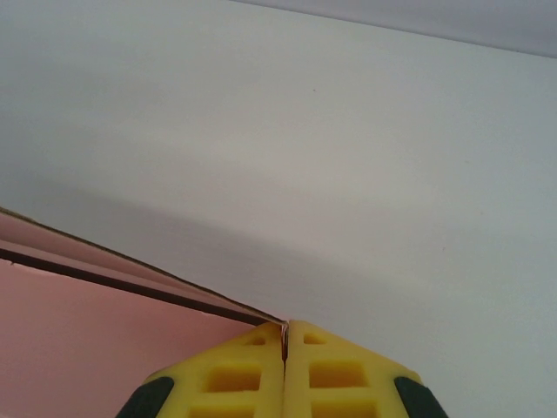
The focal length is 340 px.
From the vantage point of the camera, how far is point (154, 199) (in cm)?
25.4

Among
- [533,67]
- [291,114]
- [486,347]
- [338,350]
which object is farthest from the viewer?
[533,67]

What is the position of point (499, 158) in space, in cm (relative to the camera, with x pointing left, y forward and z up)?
(-20.2, 30.9, 4.6)

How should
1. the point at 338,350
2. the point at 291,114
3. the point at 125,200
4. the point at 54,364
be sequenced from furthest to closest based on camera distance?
the point at 291,114 > the point at 125,200 > the point at 54,364 > the point at 338,350

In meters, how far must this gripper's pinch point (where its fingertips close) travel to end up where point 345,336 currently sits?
0.122

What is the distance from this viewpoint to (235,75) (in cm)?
36.1

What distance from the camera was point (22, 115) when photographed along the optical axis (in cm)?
30.1

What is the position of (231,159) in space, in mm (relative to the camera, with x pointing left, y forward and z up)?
(41, 285, 41)

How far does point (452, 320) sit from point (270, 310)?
11.5 cm

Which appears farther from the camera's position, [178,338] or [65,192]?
[65,192]

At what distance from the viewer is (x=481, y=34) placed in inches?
18.40

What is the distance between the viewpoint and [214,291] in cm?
21.4

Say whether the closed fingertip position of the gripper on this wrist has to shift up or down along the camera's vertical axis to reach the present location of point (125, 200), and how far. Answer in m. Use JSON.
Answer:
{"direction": "up", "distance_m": 0.041}

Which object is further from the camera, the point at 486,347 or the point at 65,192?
the point at 65,192

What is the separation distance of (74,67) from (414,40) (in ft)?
1.323

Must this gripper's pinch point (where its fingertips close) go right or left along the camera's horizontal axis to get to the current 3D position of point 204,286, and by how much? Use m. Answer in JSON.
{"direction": "left", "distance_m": 0.049}

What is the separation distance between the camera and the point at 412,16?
18.57 inches

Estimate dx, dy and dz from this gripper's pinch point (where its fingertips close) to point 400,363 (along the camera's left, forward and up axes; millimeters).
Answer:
(-69, 102, -54)

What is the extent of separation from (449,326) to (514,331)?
0.138 feet

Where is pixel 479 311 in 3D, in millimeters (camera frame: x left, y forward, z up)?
(-129, 218, -66)

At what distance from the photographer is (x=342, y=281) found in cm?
22.4

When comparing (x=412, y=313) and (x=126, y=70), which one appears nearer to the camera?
(x=412, y=313)

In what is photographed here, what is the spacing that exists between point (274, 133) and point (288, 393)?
0.873 feet

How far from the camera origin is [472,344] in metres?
0.204

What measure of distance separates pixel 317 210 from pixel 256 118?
0.116 m

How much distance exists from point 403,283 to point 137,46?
14.67 inches

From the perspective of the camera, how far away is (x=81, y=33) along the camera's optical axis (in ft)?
1.285
